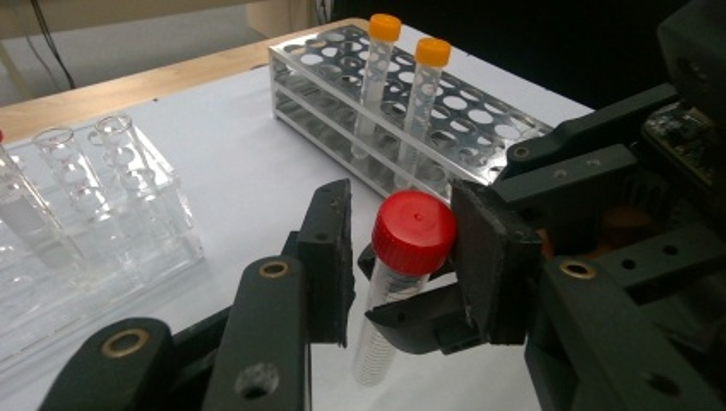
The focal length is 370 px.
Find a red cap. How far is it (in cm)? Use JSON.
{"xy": [415, 232], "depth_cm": 9.4}
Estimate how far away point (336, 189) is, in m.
0.102
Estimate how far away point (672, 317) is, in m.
0.085
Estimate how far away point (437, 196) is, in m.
0.257
